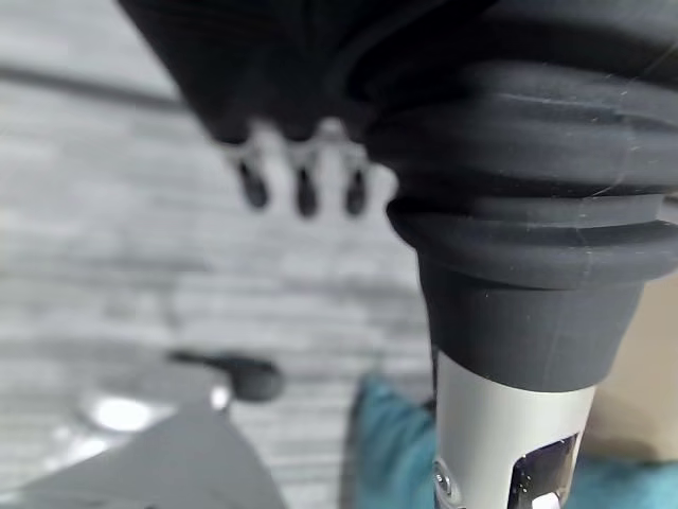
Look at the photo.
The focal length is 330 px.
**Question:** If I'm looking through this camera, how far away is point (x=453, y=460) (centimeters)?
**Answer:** ~10.1 cm

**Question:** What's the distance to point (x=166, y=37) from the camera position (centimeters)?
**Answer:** ~8.1 cm

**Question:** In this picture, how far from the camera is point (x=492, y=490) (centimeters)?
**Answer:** ~9.5 cm

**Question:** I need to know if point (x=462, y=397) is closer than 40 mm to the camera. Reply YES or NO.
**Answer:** NO

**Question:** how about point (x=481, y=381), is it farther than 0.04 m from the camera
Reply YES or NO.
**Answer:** YES

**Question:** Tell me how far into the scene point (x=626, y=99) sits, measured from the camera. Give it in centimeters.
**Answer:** ~6.2 cm

